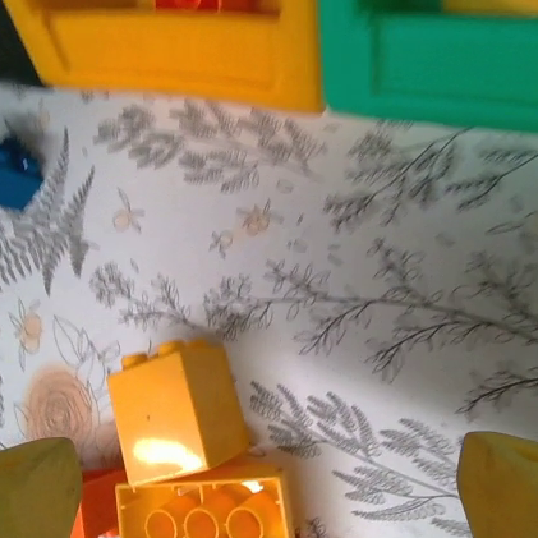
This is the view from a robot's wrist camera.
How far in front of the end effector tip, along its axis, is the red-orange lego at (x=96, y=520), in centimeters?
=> approximately 5.3 centimeters
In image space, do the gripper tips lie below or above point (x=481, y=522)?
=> above
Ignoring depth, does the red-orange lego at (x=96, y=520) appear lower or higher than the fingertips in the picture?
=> lower
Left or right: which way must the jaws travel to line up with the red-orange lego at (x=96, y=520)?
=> left
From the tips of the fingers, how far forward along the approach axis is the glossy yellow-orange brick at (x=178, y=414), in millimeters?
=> approximately 56 millimeters
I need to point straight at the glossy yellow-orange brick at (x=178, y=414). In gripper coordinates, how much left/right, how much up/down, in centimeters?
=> 2.8 centimeters to the left; 3.8 centimeters down
